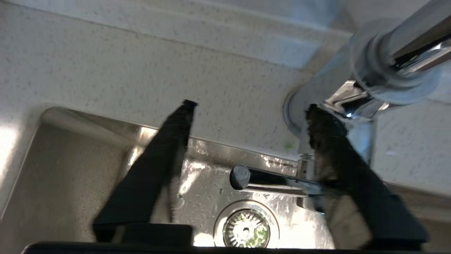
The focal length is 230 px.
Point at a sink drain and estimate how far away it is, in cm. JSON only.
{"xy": [246, 227], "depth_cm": 41.1}
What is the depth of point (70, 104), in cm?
22.1
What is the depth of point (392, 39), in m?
0.112
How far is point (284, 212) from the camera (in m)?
0.414
